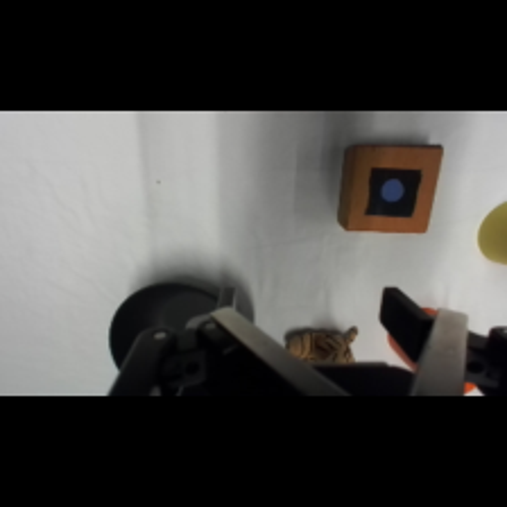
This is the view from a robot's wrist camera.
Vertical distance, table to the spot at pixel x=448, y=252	0 millimetres.
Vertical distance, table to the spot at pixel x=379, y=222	38 millimetres.
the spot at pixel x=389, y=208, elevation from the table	38 millimetres.
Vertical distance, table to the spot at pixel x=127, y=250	0 millimetres.
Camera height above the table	337 millimetres.
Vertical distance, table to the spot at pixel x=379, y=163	38 millimetres.
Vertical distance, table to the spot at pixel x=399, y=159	38 millimetres.
